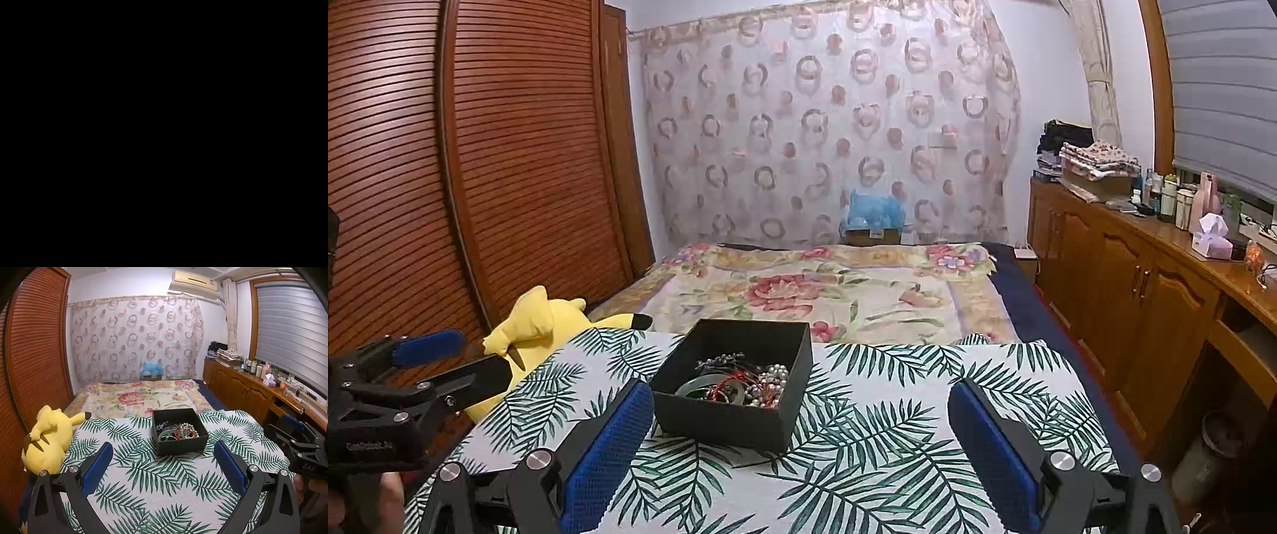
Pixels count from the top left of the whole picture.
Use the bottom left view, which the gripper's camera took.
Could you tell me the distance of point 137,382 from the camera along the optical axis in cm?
147.7

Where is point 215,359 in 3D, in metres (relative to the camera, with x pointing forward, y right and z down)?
(1.921, 0.886, -0.801)

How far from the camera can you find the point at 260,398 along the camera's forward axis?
1074mm

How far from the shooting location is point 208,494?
8.26 inches

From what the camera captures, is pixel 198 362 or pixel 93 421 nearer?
pixel 93 421

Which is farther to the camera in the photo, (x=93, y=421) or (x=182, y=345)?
(x=182, y=345)

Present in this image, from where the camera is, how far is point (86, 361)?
5.827ft

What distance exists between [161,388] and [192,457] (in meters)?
1.138

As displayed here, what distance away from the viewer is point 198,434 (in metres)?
0.344

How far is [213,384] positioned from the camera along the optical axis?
6.609 feet

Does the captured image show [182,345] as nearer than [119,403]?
No

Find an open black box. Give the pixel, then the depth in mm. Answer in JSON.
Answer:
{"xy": [180, 445], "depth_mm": 288}

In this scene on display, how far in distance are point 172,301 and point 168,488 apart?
234.3 centimetres

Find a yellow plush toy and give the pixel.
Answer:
(49, 441)

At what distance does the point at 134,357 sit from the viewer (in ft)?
6.417

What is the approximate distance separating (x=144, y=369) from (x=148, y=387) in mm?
807

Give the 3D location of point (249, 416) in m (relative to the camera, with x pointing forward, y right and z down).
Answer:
(0.455, 0.369, 0.044)

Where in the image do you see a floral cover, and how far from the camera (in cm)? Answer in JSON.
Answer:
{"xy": [139, 398], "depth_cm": 117.5}

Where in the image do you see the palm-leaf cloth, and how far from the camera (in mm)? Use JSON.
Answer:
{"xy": [143, 482], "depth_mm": 236}

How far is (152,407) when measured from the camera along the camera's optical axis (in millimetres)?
1050

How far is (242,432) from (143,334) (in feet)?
6.560
